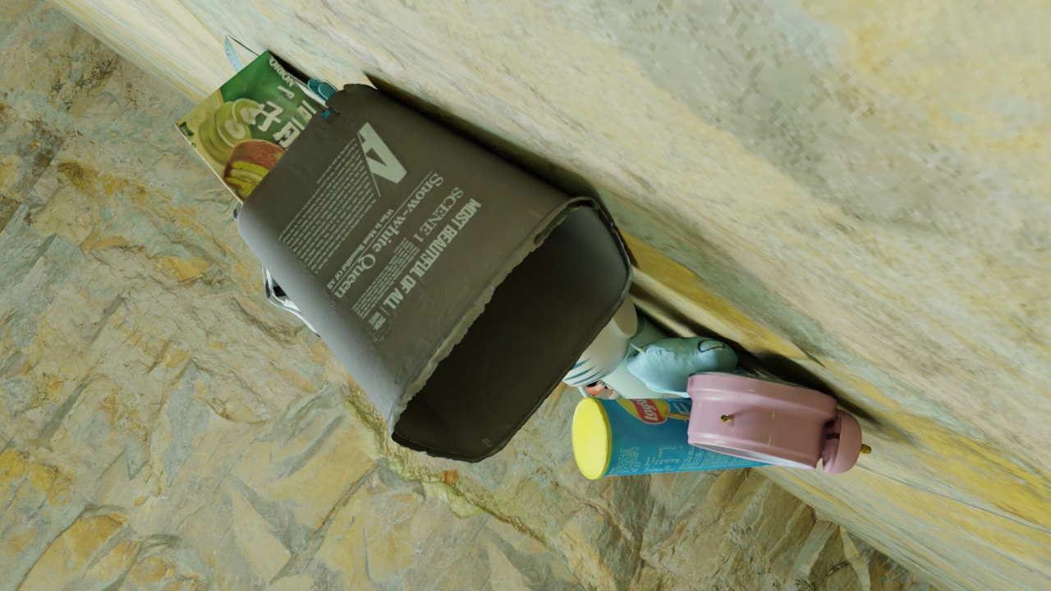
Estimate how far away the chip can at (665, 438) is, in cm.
69.4
